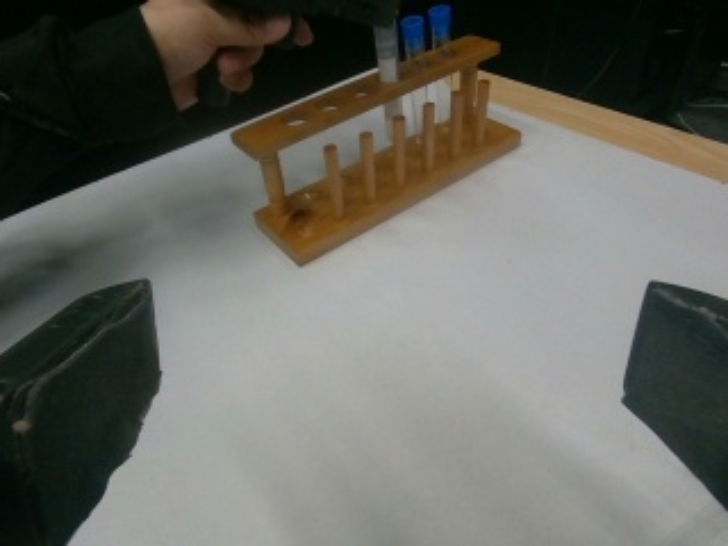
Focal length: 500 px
- What's the camera depth reading for the held tube located at [385, 53]?
- I'd estimate 14.2 inches.
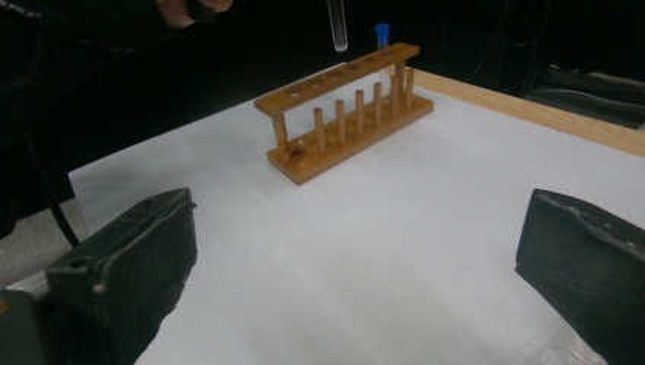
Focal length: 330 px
- What's the camera depth reading for the blue cap located at [382, 34]?
- I'd estimate 16.2 inches.
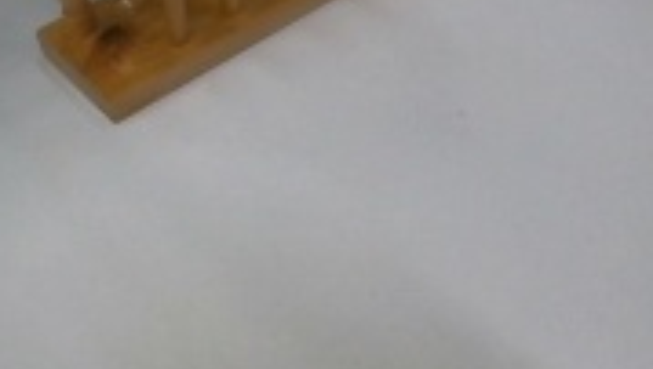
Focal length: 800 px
- What's the camera depth reading for the spot at pixel [155, 228]?
- I'd estimate 11.8 inches.
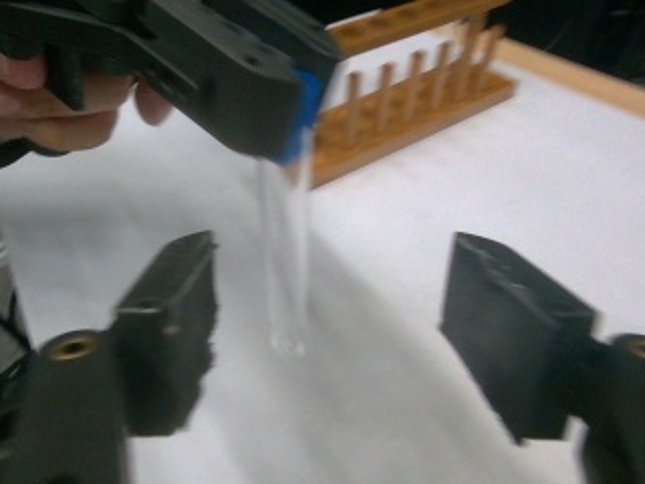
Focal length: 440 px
- What's the camera depth reading for the spot at pixel [404, 368]?
- I'd estimate 9.3 inches.
